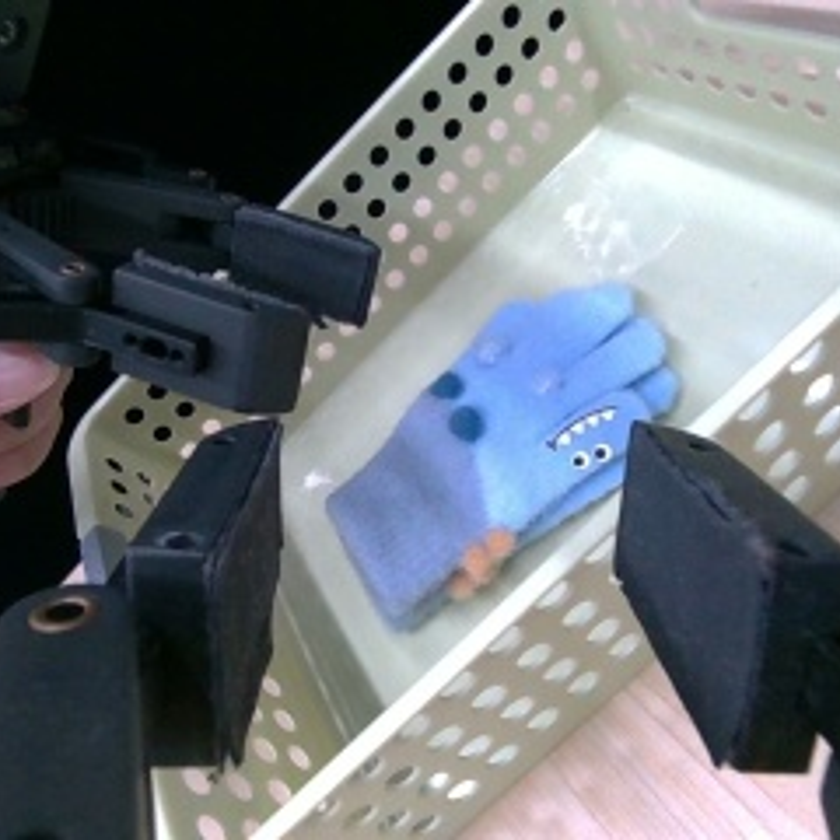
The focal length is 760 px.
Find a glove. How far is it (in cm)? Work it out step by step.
Pixel: (512, 435)
Endpoints: (372, 599), (635, 313)
Size in the image = sqrt((635 - 372)**2 + (599 - 313)**2) = 389 px
True size ~ 13.5 cm
Distance from the camera = focal length * true size / size in the image = 760 * 13.5 / 389 = 26.4 cm
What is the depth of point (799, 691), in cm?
7.2
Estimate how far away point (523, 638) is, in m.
0.174
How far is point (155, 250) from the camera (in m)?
0.211
